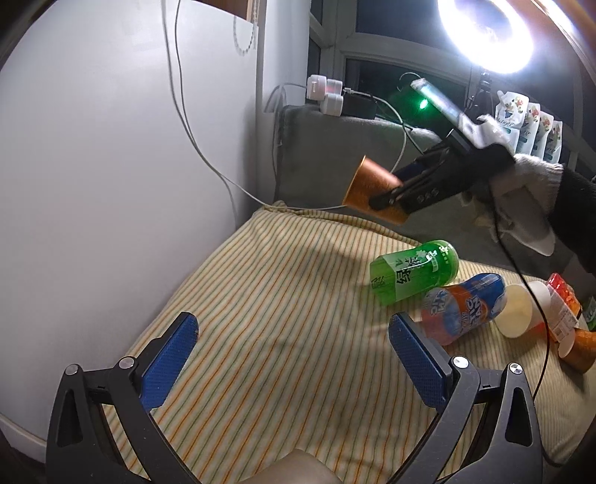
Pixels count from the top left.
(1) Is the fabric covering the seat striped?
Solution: Yes, the seat fabric has stripes running along it.
(2) How far does the grey backrest at pixel x=335, y=156 lie from the point of view of this shot? [m] Tell me briefly.
Solution: About 0.393 m from the camera.
(3) Would you say the green bottle at pixel x=414, y=271 is behind the white wall at pixel x=111, y=148, depth-wise, from the camera's view?
Solution: Yes
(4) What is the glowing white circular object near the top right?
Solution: It is a ring light.
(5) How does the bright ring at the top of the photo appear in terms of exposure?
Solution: Overexposed, glowing white
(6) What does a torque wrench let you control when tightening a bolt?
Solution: It lets you control how much turning force is applied to the bolt.
(7) Give me the range from the camera to the orange-blue bottle at pixel x=462, y=309. [m] Tell me briefly.
Solution: The orange-blue bottle at pixel x=462, y=309 sits about 0.174 m away.
